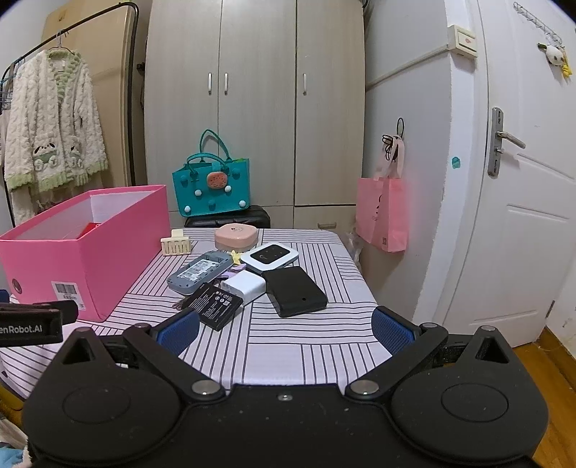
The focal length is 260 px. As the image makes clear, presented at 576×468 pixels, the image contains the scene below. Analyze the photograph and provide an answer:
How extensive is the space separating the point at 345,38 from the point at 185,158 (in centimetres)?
99.4

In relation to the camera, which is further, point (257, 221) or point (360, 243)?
point (360, 243)

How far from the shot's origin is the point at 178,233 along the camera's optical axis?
0.47 m

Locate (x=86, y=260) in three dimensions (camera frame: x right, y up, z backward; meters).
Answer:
(-0.219, -0.011, -0.238)

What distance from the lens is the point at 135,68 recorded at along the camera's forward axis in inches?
42.02

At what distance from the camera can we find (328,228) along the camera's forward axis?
139.8cm

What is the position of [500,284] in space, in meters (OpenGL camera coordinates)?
(0.851, -0.133, -0.794)

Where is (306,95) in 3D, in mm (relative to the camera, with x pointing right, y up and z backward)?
(107, 722, -1105)

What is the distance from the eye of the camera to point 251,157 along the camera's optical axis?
1186 millimetres

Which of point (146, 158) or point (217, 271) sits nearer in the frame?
point (217, 271)

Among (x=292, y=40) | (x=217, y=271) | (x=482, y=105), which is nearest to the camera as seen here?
(x=217, y=271)

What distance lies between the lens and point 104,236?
276 mm

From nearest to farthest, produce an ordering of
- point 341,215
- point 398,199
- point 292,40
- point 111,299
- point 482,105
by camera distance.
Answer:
point 111,299, point 482,105, point 398,199, point 292,40, point 341,215

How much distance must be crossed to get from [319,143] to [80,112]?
1.19 metres

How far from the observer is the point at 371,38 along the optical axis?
1.01 metres

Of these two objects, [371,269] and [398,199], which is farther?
[371,269]

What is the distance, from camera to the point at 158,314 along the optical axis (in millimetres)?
300

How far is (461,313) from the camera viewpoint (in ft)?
2.80

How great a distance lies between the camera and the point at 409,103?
818 mm

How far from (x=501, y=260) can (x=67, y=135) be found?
6.123 ft

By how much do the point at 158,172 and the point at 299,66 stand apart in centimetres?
83.0

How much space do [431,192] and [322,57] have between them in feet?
2.76

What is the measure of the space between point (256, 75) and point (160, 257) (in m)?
1.01
